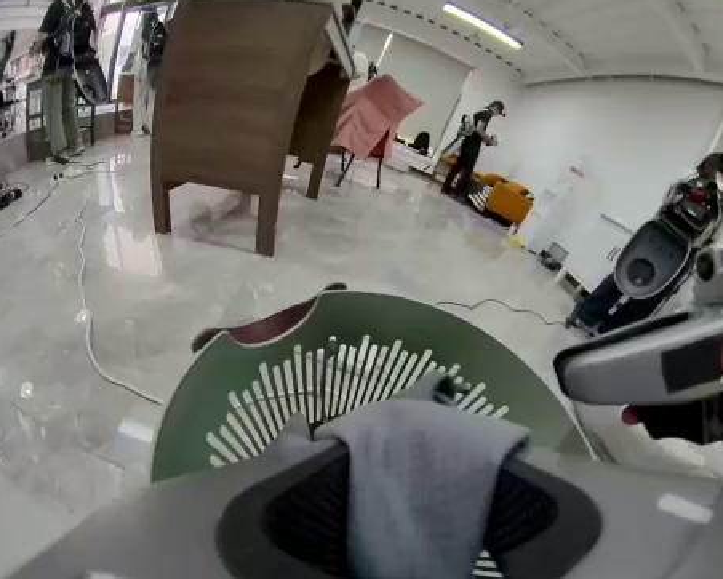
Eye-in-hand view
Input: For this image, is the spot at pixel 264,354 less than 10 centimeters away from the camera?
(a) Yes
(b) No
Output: b
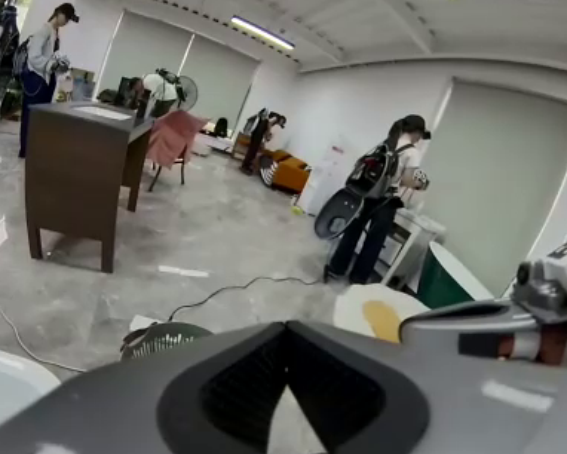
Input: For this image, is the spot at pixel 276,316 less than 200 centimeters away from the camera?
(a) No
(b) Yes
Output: b
